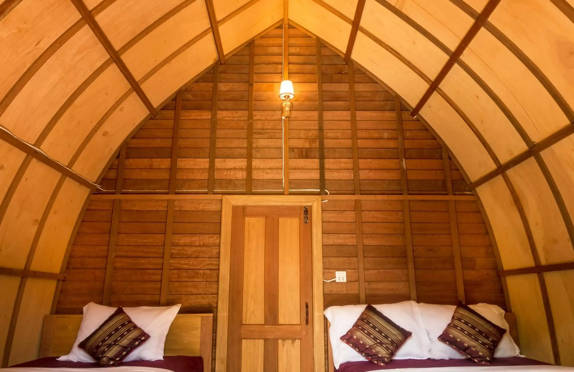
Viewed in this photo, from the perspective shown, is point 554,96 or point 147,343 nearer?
point 554,96

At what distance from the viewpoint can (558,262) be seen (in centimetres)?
334

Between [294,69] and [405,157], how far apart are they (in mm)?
1580

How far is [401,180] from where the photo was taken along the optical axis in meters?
4.29

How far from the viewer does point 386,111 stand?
450 centimetres

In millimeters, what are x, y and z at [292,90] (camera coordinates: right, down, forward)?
(58, -991, 4191)

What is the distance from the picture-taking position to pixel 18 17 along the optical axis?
2.47 meters

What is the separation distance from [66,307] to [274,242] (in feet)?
6.81

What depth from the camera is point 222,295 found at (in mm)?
3900

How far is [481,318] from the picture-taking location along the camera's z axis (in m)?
3.51

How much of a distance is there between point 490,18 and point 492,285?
2529 mm

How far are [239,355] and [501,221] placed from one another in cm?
283

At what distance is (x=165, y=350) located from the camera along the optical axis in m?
3.61

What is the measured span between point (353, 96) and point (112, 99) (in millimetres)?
2487

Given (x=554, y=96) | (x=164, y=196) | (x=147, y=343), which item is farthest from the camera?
(x=164, y=196)

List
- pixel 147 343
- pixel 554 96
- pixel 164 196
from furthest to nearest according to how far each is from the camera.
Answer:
pixel 164 196
pixel 147 343
pixel 554 96

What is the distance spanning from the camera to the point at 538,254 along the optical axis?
3543mm

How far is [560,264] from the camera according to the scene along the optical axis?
327cm

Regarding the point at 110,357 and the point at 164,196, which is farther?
the point at 164,196

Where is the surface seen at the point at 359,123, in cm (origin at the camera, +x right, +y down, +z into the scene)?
(80, -69, 446)

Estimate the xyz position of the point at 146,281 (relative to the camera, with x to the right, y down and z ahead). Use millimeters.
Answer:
(-1373, 940, 3969)

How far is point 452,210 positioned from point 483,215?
31 centimetres

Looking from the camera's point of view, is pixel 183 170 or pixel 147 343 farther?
pixel 183 170
